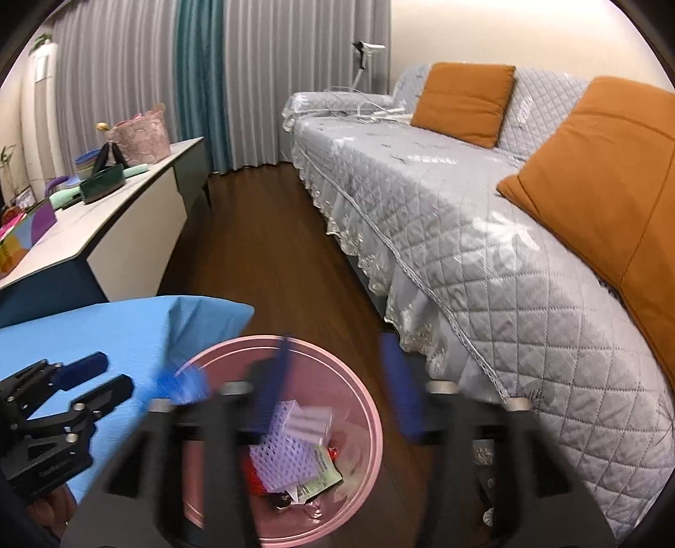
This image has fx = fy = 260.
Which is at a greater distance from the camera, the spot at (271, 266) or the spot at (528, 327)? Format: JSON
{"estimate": "spot at (271, 266)"}
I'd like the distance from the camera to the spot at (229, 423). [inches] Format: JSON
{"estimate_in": 2.4}
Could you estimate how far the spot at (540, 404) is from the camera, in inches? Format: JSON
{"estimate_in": 7.2}
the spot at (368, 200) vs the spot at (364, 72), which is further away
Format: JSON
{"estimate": "spot at (364, 72)"}
